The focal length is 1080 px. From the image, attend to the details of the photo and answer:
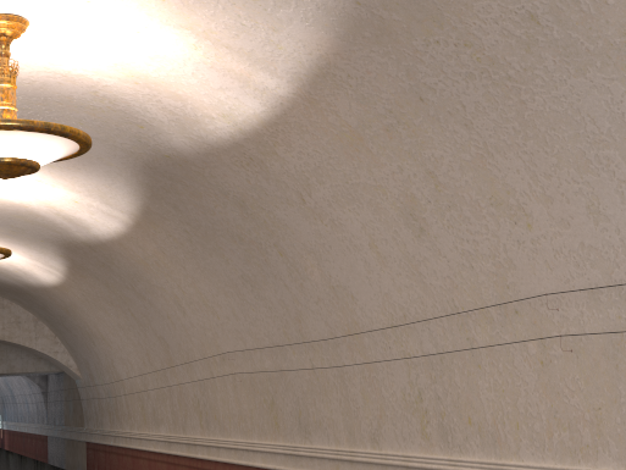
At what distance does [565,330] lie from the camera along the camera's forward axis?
580 cm

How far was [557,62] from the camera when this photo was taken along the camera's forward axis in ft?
15.7

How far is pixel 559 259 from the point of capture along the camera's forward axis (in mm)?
5638

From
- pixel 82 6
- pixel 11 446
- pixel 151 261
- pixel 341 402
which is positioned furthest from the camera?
pixel 11 446

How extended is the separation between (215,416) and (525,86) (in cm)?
824

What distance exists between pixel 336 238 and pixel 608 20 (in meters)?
3.71

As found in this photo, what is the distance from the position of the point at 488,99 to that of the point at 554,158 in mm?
436

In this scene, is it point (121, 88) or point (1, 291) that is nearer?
point (121, 88)

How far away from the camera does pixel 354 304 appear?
26.7ft

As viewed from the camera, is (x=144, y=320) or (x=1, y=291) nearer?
(x=144, y=320)

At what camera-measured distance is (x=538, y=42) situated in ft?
15.7

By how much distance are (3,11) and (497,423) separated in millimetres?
3845

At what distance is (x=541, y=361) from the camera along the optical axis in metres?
6.10

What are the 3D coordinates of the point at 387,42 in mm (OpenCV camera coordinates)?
(380, -982, 5517)

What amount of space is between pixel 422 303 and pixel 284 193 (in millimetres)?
1442

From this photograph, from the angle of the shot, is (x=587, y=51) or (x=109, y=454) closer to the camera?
(x=587, y=51)

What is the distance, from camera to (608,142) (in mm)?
4877

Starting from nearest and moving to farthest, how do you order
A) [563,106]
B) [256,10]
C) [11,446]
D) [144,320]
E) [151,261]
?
1. [563,106]
2. [256,10]
3. [151,261]
4. [144,320]
5. [11,446]

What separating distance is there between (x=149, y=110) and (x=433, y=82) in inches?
116

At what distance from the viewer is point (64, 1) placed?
20.4ft

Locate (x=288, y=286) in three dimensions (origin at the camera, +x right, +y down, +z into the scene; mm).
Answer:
(-205, 433, 9135)

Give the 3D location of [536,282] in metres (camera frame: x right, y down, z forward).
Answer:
(1.22, 0.26, 5.91)

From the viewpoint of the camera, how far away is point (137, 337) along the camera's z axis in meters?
14.9
